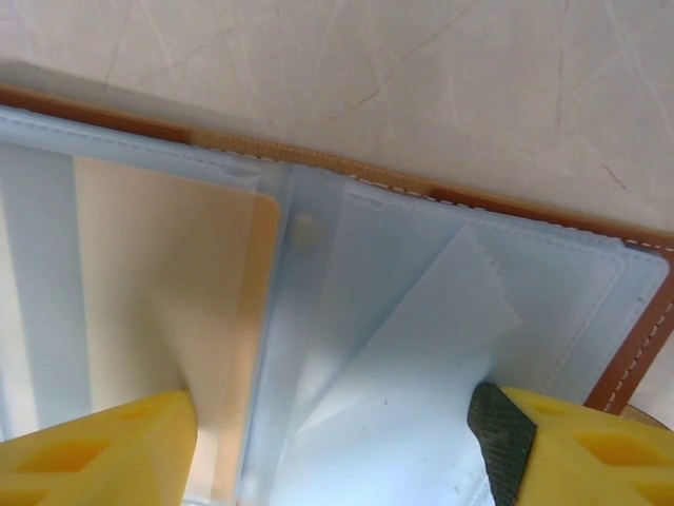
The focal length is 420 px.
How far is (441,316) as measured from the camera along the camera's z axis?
8.3 centimetres

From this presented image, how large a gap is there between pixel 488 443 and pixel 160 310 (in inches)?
2.91

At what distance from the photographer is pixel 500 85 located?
69mm

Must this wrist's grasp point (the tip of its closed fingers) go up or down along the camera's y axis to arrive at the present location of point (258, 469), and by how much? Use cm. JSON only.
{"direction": "down", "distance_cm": 1.7}

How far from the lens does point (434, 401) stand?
91 millimetres

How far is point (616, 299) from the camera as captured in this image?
0.270 ft

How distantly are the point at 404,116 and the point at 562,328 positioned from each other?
5.4 centimetres

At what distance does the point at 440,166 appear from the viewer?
0.249ft

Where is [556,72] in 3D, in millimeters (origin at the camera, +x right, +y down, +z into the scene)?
(37, -30, 68)

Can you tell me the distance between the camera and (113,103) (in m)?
0.074

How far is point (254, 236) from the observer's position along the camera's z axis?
77 millimetres

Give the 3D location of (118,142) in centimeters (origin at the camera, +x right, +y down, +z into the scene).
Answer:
(-3.7, -1.9, 7.0)

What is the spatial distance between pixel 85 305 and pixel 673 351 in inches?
5.00

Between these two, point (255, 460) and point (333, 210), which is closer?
point (333, 210)

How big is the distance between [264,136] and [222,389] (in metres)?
0.055

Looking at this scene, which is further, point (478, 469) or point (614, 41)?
point (478, 469)

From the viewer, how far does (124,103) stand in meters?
0.073

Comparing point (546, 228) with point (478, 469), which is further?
point (478, 469)

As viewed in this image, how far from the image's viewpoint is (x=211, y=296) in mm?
82

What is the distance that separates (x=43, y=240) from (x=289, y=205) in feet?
0.157

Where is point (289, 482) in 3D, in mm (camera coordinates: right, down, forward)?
(-11, 57, 102)

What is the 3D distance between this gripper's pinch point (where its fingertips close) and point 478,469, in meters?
0.039

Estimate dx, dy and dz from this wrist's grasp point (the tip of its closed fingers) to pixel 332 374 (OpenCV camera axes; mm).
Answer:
(-1, -9, -4)

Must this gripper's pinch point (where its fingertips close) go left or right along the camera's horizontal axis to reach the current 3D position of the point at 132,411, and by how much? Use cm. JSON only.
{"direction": "left", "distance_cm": 4.0}

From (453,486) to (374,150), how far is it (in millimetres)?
84
